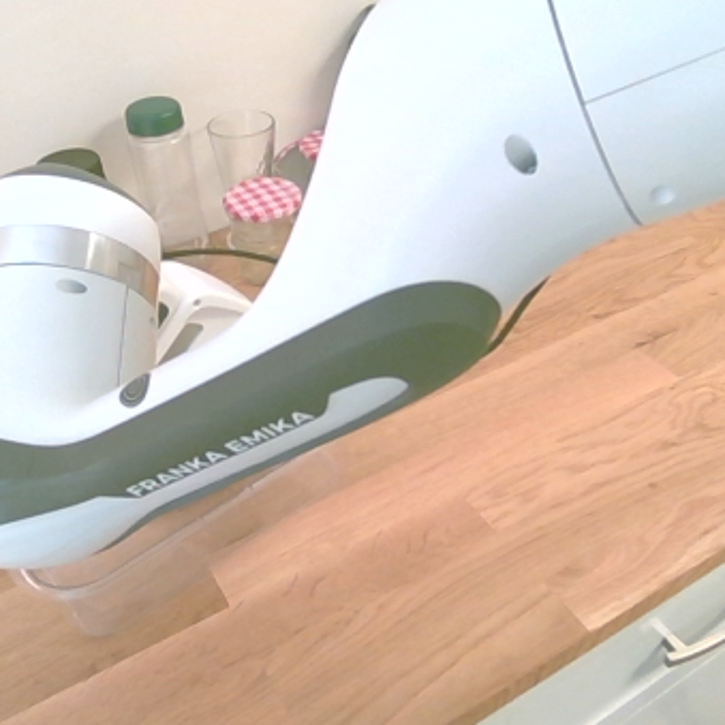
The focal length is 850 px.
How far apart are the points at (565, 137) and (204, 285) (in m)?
0.323
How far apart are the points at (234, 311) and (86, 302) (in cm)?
19.9
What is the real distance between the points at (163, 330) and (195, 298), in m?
0.028
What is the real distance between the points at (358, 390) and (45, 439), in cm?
12.5
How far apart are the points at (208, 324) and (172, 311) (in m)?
0.041
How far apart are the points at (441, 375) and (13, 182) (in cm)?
22.0
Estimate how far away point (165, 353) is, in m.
0.538
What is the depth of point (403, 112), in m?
0.250
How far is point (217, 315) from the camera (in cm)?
54.7
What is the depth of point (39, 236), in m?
0.364
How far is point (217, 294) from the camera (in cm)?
53.3
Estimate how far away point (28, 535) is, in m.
0.330
